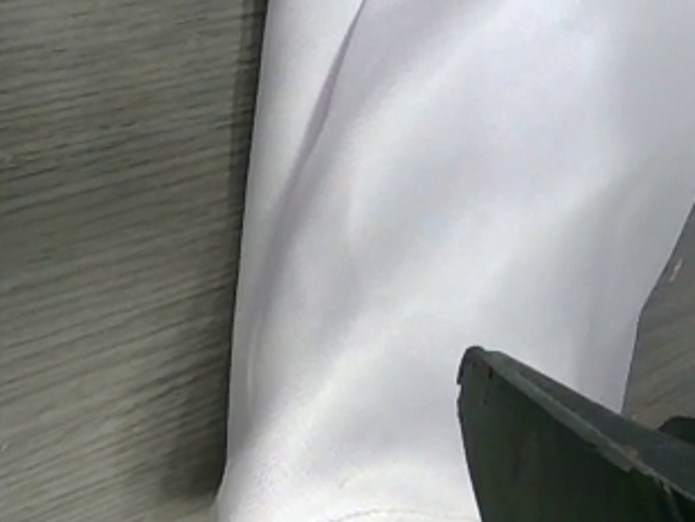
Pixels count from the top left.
[request] Range to pixel (680, 273)?
[reply] 31.1 centimeters
[request] From pixel (212, 460), how far is pixel (405, 334)?
[reply] 5.4 centimeters
[request] Taking pixel (77, 79) as the closer one, how much farther is pixel (75, 376)?
[reply] 2.8 centimeters
[request] please estimate depth for pixel (217, 257)
[reply] 17.9 centimeters
[request] Depth of pixel (212, 460) from the viewer?
[reply] 20.7 centimeters
[request] Pixel (405, 334) — depth?
[reply] 20.4 centimeters
[request] What is the Euclidean distance between pixel (75, 376) and pixel (77, 79)?
[reply] 6.1 centimeters
